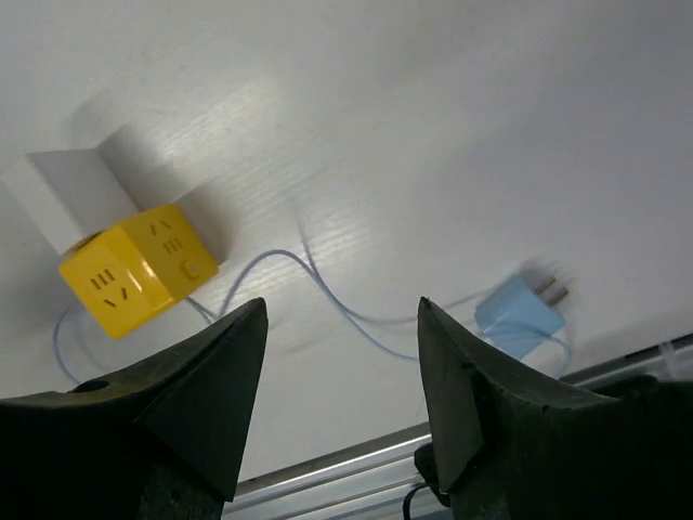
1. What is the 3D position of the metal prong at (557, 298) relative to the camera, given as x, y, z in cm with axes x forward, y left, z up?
(29.4, -14.0, -2.8)
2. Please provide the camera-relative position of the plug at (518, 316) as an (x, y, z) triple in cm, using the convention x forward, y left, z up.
(27.5, -10.6, -3.8)
